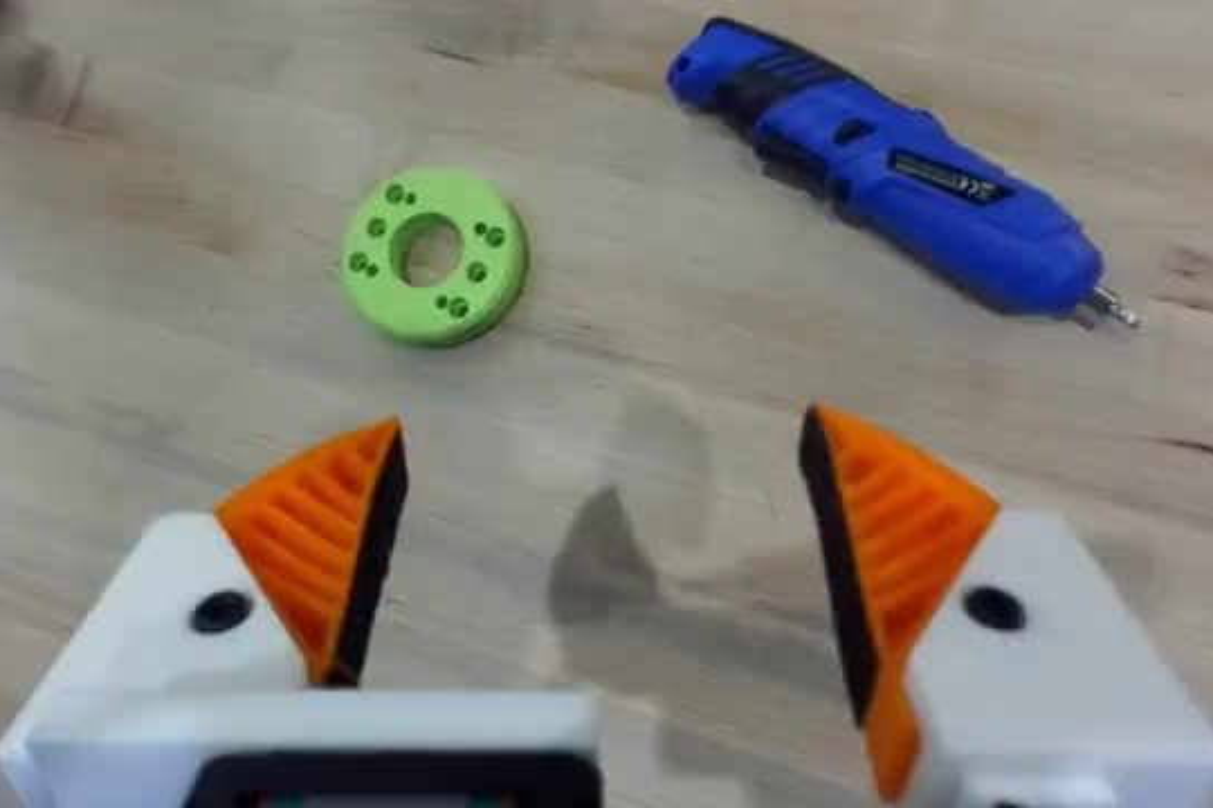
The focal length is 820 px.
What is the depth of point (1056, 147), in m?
0.385
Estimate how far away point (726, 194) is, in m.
0.404
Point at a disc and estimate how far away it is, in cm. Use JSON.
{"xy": [434, 252], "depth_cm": 41.7}
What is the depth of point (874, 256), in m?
0.388
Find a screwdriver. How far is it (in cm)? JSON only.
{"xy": [888, 162], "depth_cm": 35.2}
